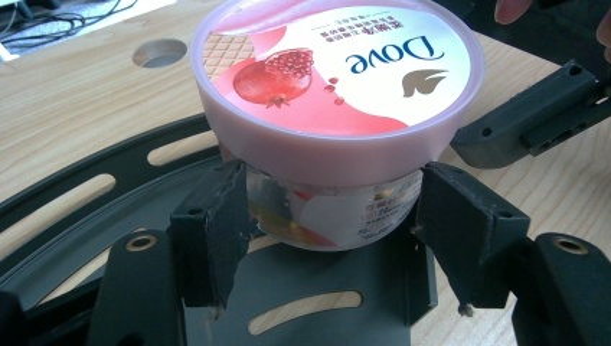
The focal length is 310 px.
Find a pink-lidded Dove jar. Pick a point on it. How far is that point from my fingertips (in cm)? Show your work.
Where the fingertips would meet: at (332, 194), depth ~ 11.4 cm
Pink-lidded Dove jar: at (339, 108), depth ~ 7.5 cm
Forward = object depth - fingertip depth = 7.5 - 11.4 = -3.9 cm
Right of the fingertips ~ -0.1 cm
Down from the fingertips ~ -2.3 cm
Straight-line distance = sqrt(forward**2 + right**2 + down**2) = sqrt((-3.9)**2 + (-0.1)**2 + (-2.3)**2) = 4.5 cm
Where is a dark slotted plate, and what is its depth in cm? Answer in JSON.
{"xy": [303, 303], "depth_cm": 15.4}
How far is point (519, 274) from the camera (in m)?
0.07
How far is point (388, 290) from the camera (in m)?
0.16
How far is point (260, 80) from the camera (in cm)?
8.2
